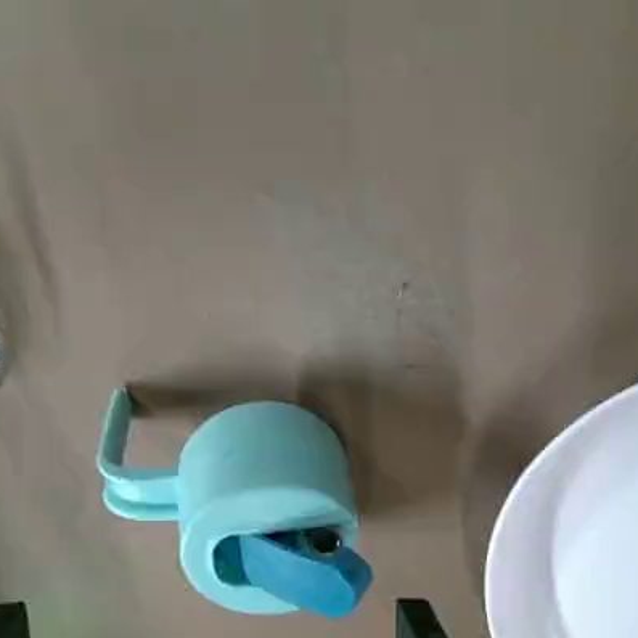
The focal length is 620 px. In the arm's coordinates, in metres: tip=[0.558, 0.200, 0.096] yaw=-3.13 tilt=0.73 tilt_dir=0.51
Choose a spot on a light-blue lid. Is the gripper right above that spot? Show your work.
Light-blue lid: pixel (259, 508)
Going straight down, the gripper lands at: (330, 504)
Offset right in the picture ≈ -0.016 m
Offset up in the picture ≈ -0.001 m
Picture right, in the arm's axes = (cos(yaw), sin(yaw)) = (cos(-3.13), sin(-3.13)) = (-1.000, -0.012)
Picture up, in the arm's axes = (-sin(yaw), cos(yaw)) = (0.012, -1.000)
Move = offset right × picture right + offset up × picture up = -0.016 × (-1.000, -0.012) + (-0.001) × (0.012, -1.000) = (0.016, 0.001) m
Goal = tip + move = (0.558, 0.200) + (0.016, 0.001) = (0.574, 0.201) m
Distance to move = √(0.016² + 0.001²) = 0.016 m
Lined up (within 0.02 m)? 0.016 < 0.02, so yes
